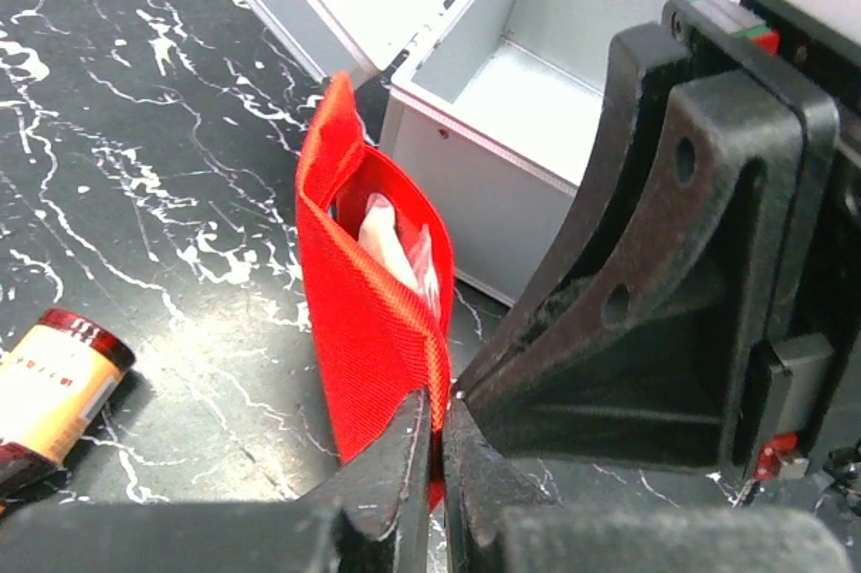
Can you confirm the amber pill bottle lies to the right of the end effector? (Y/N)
N.

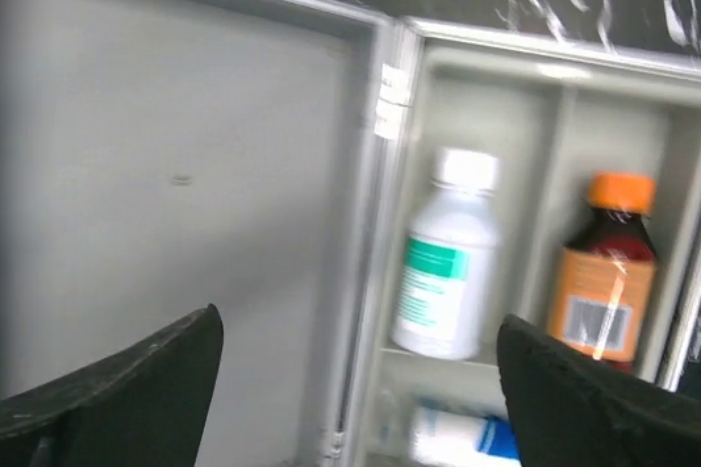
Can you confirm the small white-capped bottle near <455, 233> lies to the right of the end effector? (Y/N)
Y.

